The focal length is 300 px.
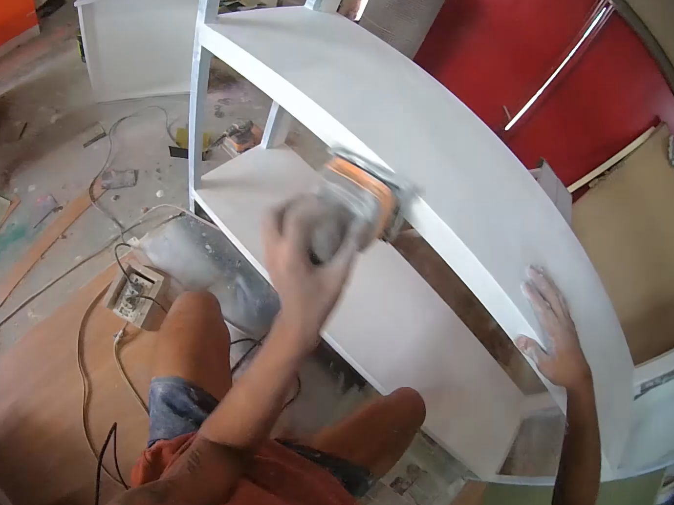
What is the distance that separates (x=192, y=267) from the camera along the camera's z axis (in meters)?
0.80

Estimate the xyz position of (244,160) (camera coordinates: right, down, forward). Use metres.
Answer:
(-0.276, -0.276, 0.843)

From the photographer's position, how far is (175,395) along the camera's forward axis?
0.42 meters

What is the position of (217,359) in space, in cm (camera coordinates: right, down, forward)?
(-23.1, 21.7, 53.6)

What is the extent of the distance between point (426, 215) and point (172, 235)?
0.76m

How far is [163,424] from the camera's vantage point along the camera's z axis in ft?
1.28

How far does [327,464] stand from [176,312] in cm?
43.5

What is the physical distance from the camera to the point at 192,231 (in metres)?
0.83

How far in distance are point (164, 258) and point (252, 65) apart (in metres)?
0.65

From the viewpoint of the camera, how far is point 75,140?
828 mm

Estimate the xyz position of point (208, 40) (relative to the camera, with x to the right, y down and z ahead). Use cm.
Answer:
(-19.1, -33.1, 34.9)

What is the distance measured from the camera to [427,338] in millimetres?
894

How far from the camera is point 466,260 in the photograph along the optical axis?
0.34 metres

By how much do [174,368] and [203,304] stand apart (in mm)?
156

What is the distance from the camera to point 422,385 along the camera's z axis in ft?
2.85

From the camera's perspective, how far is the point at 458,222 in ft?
1.12

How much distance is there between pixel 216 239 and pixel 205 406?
522 mm

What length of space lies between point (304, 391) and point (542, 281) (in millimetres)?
670

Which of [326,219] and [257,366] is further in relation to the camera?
[257,366]
